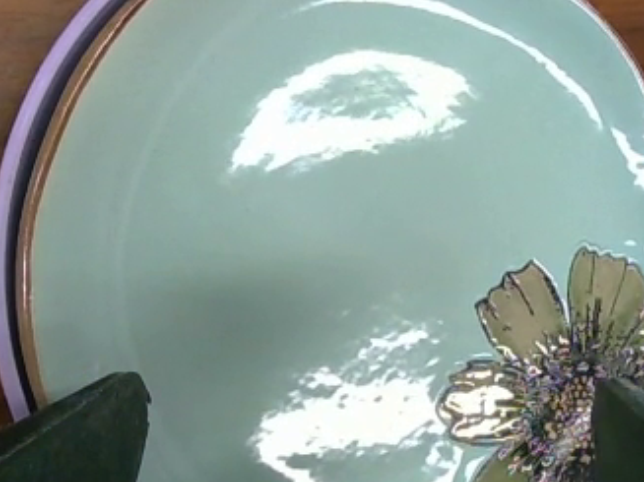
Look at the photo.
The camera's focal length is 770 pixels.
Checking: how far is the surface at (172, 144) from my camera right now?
About 0.188m.
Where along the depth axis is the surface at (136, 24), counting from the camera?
About 0.177m.
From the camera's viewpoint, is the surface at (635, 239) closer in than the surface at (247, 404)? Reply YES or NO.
NO.
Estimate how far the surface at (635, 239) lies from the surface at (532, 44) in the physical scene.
About 0.071m.
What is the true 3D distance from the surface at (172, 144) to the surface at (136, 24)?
About 0.028m.
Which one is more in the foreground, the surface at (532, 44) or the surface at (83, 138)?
The surface at (83, 138).
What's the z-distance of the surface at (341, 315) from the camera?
About 0.213m.
